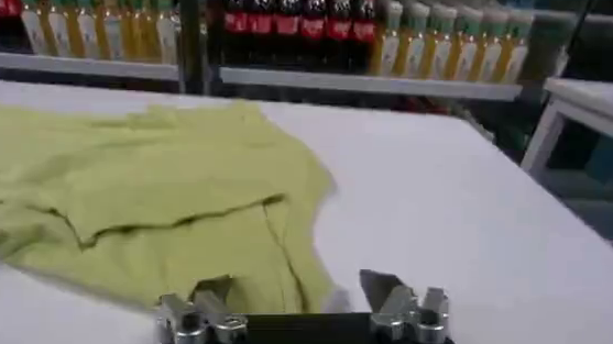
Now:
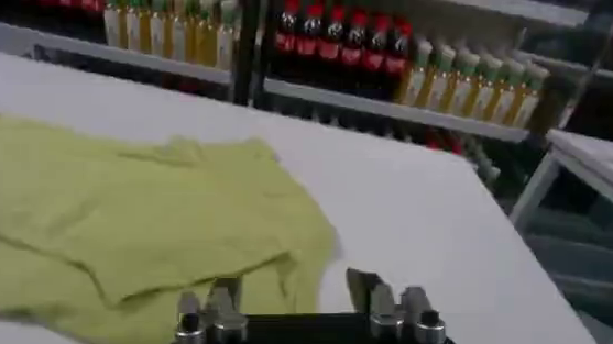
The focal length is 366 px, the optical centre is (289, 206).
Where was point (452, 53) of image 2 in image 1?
[426, 10]
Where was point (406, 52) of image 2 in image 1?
[374, 15]
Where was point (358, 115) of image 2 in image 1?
[330, 94]
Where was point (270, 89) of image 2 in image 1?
[227, 79]
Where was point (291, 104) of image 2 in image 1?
[254, 92]
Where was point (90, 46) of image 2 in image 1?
[16, 58]
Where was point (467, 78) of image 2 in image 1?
[446, 36]
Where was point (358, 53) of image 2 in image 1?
[320, 23]
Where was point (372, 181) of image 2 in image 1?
[354, 161]
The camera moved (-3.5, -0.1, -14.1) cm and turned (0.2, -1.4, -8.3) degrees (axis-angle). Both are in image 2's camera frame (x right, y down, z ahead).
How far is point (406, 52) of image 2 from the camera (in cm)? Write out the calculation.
In image 1: (374, 15)
Lens distortion: small
With the camera's turn undone = (374, 15) rotated by (-0.2, 1.4, 8.3) degrees = (410, 30)
Shift in y = 30 − 52 = -22 px
Pixels from centre = 30 − 206 = -176 px
Depth = (focal length × move down − pixels from centre × move ahead) / shift = (366 × (-0.1) − (-176) × (-14.1)) / (-22) = (-36.6 − 2481.6) / (-22) = -2518.2 / (-22) = 114.5 cm
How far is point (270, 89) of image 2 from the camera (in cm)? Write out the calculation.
In image 1: (227, 79)
Lens distortion: small
With the camera's turn undone = (227, 79) rotated by (-0.2, 1.4, 8.3) degrees = (255, 74)
Shift in x = 255 − 270 = -15 px
Pixels from centre = 255 − 289 = -34 px
Depth = (focal length × move right − pixels from centre × move ahead) / shift = (366 × (-3.5) − (-34) × (-14.1)) / (-15) = (-1281 − 479.4) / (-15) = -1760.4 / (-15) = 117.4 cm
